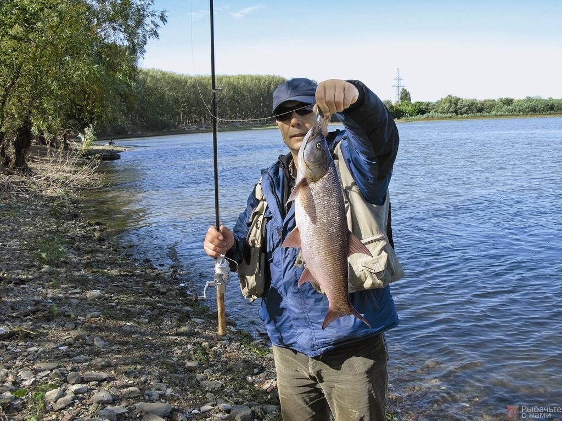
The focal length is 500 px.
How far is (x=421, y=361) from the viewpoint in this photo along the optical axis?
6.49 m

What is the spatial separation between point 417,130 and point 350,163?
79639 mm

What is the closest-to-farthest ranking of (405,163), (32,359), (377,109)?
(377,109)
(32,359)
(405,163)

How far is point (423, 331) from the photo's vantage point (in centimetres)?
737

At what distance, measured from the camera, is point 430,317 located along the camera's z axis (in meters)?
7.93

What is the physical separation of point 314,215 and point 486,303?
696 cm

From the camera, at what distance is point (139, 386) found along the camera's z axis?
15.0 feet

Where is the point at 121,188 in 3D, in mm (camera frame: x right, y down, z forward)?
(-7854, -1068, 24656)

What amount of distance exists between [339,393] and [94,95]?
23.6 metres

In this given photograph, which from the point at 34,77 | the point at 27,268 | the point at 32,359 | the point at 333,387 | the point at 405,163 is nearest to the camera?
the point at 333,387

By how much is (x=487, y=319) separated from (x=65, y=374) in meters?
6.10

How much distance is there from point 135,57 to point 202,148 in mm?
27019

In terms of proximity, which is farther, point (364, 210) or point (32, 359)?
point (32, 359)

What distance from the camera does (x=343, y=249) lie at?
2.53 meters

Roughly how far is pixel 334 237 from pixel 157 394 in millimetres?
2827

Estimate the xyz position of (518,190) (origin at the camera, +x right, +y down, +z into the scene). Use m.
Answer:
(8.97, -0.76, 18.88)

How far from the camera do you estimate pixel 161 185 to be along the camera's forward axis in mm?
25891

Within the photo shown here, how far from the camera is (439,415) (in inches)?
207

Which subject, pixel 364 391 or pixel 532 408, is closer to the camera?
pixel 364 391

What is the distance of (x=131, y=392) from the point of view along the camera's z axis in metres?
4.41

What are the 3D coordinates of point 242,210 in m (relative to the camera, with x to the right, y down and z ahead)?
(-1.31, -0.01, 16.95)

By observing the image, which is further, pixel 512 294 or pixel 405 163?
pixel 405 163

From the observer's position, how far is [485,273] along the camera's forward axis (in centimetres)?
987
